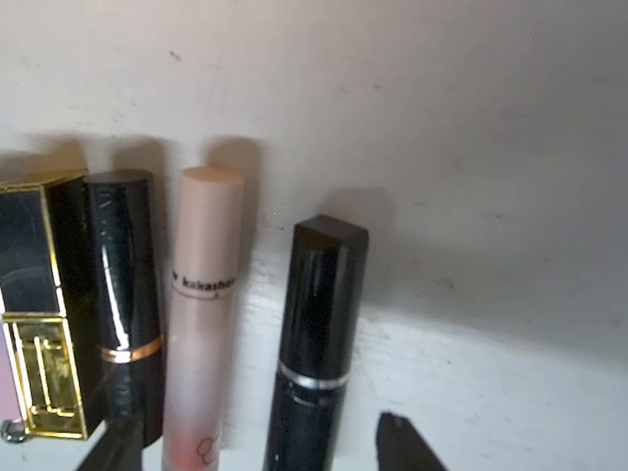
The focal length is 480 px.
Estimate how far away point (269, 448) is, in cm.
14.0
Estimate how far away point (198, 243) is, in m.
0.13
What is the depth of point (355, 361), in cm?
14.5
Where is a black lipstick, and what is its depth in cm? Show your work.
Position in the image: (315, 360)
Opposite edges: (277, 358), (349, 368)
Span in the image = sqrt((349 - 277)**2 + (368 - 358)**2) = 73 px
Real span ~ 1.9 cm
Depth = focal length * real span / span in the image = 480 * 1.9 / 73 = 12.5 cm
